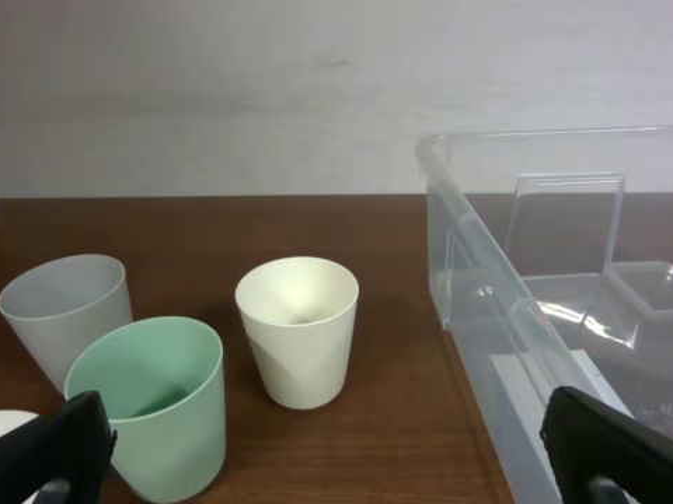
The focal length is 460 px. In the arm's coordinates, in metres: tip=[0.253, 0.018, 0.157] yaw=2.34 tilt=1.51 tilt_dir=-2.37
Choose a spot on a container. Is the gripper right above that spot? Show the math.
Container: pixel (603, 228)
Spot straight below the gripper: below the picture
Gap right in the picture ≈ 0.245 m
Gap up in the picture ≈ 0.307 m
Picture right, in the arm's axes = (cos(yaw), sin(yaw)) = (cos(2.34), sin(2.34)) = (-0.696, 0.718)
Picture up, in the arm's axes = (-sin(yaw), cos(yaw)) = (-0.718, -0.696)
Move = gap right · picture right + gap up · picture up = 0.245 · (-0.696, 0.718) + 0.307 · (-0.718, -0.696) = (-0.391, -0.038) m
New position = tip + move = (0.253, 0.018) + (-0.391, -0.038) = (-0.138, -0.020) m
Length of the move = √((-0.391)² + (-0.038)²) = 0.393 m
Lined up (within 0.02 m)? 0.393 ≥ 0.02, so no
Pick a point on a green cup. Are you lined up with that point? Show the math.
Green cup: pixel (152, 366)
Spot straight below the gripper: below the picture
Gap right in the picture ≈ -0.113 m
Gap up in the picture ≈ 0.140 m
Picture right, in the arm's axes = (cos(yaw), sin(yaw)) = (cos(2.34), sin(2.34)) = (-0.696, 0.718)
Picture up, in the arm's axes = (-sin(yaw), cos(yaw)) = (-0.718, -0.696)
Move = gap right · picture right + gap up · picture up = -0.113 · (-0.696, 0.718) + 0.140 · (-0.718, -0.696) = (-0.022, -0.179) m
New position = tip + move = (0.253, 0.018) + (-0.022, -0.179) = (0.231, -0.161) m
Length of the move = √((-0.022)² + (-0.179)²) = 0.180 m
Lined up (within 0.02 m)? 0.180 ≥ 0.02, so no
